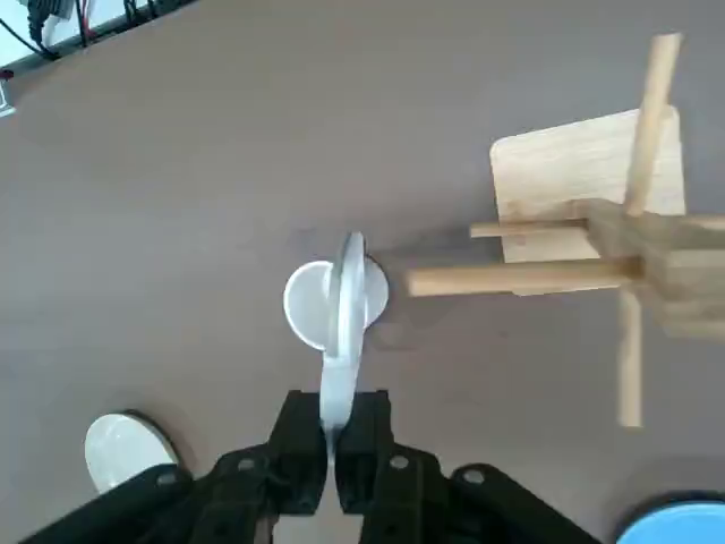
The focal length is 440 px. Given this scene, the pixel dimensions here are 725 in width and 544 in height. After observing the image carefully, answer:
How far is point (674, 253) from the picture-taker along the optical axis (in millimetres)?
120

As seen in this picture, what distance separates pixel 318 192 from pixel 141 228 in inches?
11.52

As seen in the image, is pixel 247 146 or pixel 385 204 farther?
pixel 247 146

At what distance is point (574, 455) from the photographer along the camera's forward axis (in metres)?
0.475

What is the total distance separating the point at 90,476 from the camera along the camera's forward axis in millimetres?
792

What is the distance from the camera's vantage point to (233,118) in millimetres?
542

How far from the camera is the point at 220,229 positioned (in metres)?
0.582

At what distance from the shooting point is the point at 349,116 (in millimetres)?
489

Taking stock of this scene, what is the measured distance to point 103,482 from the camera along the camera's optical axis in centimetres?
75.8

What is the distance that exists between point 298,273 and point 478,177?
212mm

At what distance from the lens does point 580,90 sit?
40.6cm

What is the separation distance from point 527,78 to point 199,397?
1.962 ft

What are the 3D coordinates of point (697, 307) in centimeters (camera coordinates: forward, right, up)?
(11.8, 9.0, -0.8)

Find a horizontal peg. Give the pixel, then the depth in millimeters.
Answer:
(510, 278), 147 millimeters

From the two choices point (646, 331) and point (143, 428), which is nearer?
point (646, 331)

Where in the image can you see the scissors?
[342, 323]

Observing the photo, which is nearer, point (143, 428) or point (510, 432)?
point (510, 432)

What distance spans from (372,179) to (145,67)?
350 millimetres

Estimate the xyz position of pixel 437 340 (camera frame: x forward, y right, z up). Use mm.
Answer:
(505, 83, -73)
